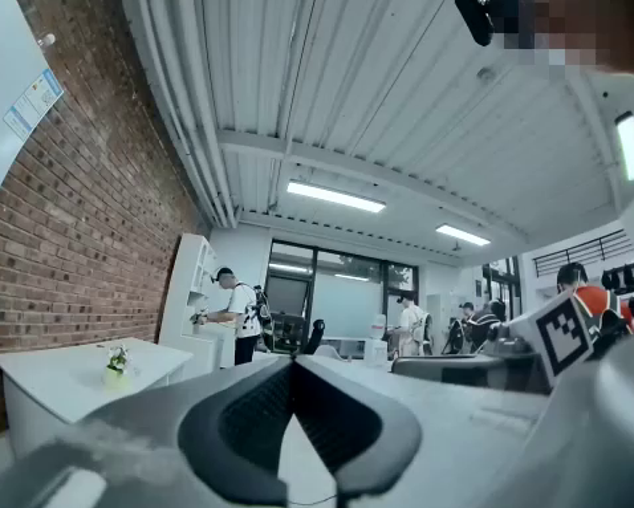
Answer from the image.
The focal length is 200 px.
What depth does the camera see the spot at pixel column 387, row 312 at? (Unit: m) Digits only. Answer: 4.22
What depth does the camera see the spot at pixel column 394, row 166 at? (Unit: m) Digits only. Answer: 2.24
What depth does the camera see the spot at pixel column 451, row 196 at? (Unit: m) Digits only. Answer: 2.52
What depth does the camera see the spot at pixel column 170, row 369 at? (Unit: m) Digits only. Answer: 0.91
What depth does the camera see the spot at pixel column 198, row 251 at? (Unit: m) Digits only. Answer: 2.01
